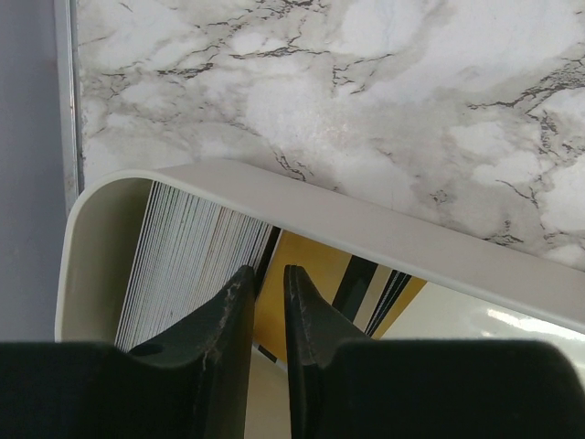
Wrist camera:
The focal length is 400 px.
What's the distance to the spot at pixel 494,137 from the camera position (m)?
0.174 m.
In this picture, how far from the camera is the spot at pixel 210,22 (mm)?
190 mm.
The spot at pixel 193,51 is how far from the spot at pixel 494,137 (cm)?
14.7 cm.
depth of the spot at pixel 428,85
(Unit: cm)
17.5 cm.
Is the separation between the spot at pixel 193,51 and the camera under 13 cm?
No.
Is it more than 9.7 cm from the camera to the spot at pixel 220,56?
Yes.
